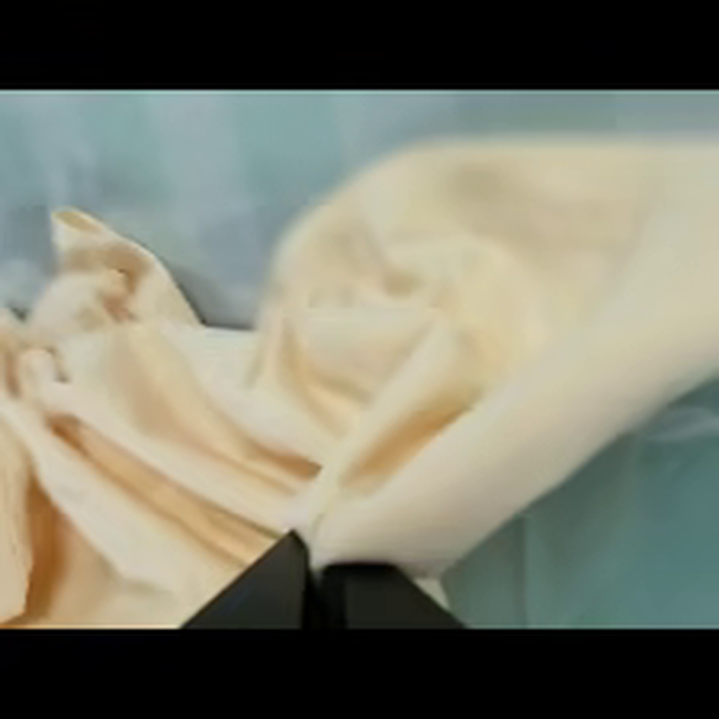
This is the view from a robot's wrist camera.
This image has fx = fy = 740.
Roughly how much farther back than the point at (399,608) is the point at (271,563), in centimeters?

2.5 centimeters.

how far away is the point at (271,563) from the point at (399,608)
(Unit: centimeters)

3.6 centimeters.

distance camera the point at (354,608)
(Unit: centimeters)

14.2 centimeters.

